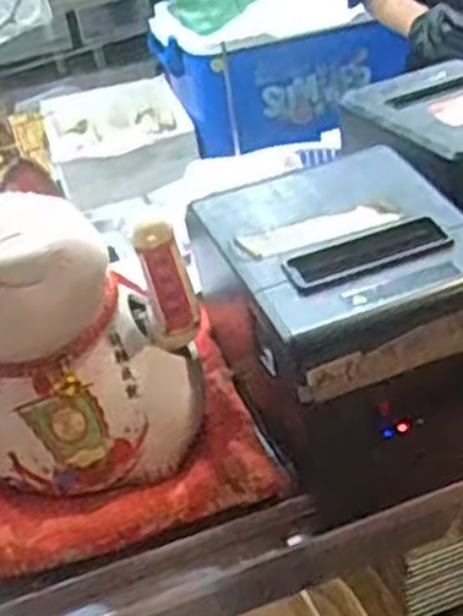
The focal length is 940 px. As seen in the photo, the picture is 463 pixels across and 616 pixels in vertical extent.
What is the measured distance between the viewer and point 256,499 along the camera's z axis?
539 millimetres

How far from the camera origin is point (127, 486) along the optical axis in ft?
1.805

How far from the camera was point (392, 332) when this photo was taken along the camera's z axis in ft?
1.597

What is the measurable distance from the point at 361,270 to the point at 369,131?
8.47 inches

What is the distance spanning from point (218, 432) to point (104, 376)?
8.7 centimetres

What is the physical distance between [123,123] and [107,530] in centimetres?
227.7

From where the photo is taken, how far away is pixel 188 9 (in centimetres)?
231.5

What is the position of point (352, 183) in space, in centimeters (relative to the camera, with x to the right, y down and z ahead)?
(7.5, -7.7, 58.6)

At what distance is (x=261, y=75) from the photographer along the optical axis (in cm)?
235.2

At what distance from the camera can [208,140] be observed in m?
2.472

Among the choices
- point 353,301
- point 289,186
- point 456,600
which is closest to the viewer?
point 353,301

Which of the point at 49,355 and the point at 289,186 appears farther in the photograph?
the point at 289,186

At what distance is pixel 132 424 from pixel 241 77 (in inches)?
75.34

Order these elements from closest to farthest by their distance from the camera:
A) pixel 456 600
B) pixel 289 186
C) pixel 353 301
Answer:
pixel 353 301
pixel 289 186
pixel 456 600

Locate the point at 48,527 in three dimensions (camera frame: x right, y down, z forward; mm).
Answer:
(-102, 123, 525)

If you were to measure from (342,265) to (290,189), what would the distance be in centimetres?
7.6

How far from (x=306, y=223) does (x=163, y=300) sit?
96 mm

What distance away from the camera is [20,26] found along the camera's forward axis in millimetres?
2573

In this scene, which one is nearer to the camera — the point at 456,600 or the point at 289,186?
the point at 289,186

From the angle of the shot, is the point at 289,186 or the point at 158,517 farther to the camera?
the point at 289,186

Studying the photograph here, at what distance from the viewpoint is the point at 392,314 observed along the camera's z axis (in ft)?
1.595

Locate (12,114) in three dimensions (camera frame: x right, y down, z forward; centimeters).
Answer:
(-57.2, -50.5, 260.3)

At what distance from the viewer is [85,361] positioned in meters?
0.525
